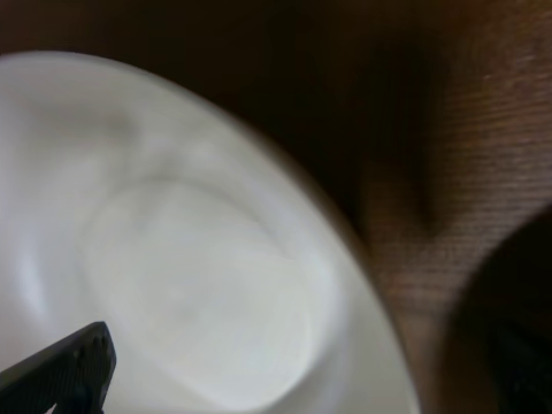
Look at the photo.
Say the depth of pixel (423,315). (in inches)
5.2 in.
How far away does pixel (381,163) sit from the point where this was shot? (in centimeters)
12.2 cm.
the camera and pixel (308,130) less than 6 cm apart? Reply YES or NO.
NO.
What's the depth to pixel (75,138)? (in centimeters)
16.4 cm.
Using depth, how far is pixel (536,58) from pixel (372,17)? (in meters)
0.047 m.
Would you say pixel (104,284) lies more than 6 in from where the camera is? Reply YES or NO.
YES.
